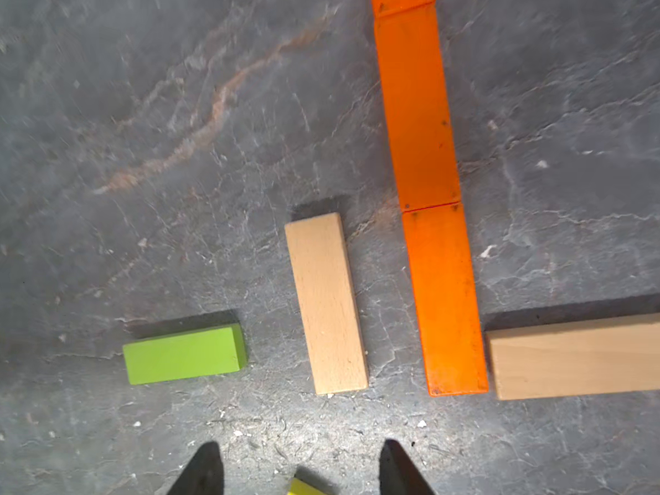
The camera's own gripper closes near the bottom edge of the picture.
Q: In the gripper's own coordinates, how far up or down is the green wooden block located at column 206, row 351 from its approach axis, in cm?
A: down: 5.8
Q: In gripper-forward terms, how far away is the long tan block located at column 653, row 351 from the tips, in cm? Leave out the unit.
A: 7.5
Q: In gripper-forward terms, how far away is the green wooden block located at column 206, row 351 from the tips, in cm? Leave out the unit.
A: 11.4
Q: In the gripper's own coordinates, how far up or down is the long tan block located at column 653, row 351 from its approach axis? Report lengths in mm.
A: down: 25
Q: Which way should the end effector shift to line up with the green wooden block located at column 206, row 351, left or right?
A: left
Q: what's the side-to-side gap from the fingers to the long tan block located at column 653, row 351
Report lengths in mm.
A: right: 161
